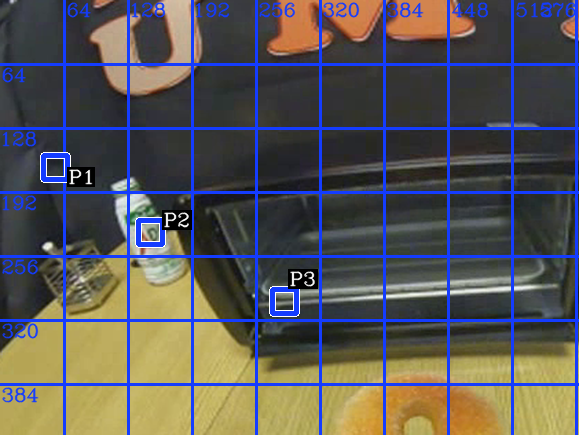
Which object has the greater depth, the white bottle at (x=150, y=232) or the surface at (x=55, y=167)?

The surface at (x=55, y=167)

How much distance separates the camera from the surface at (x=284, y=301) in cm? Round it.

38 cm

